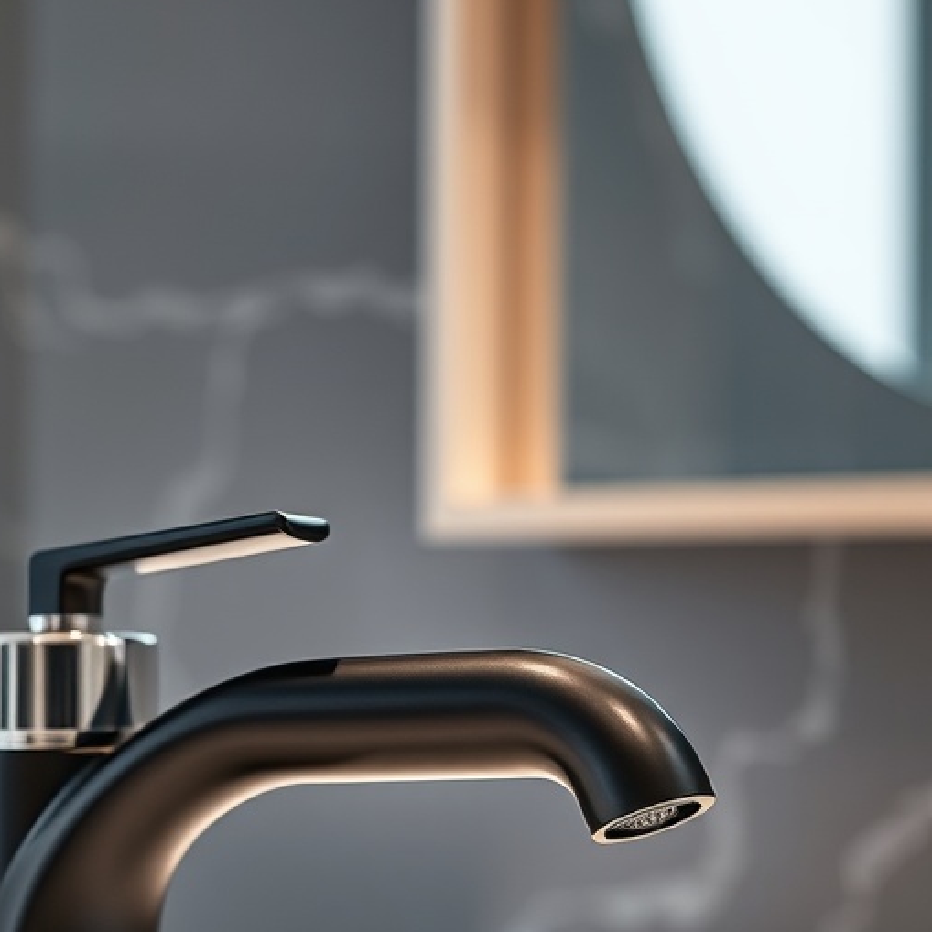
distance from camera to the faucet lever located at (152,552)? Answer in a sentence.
The faucet lever located at (152,552) sits about 68.1 centimeters away.
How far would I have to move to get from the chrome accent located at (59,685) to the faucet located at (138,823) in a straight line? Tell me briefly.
3.5 centimeters or so.
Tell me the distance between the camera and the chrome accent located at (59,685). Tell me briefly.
69.4 centimeters, roughly.
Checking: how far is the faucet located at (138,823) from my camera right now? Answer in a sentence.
The depth is 68.5 centimeters.
